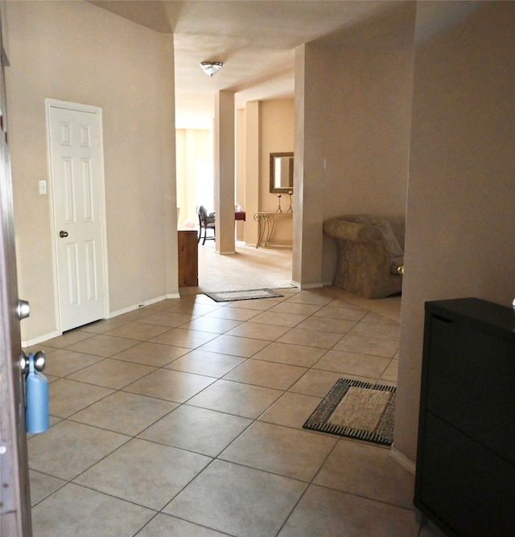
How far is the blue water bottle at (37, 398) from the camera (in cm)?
102.1
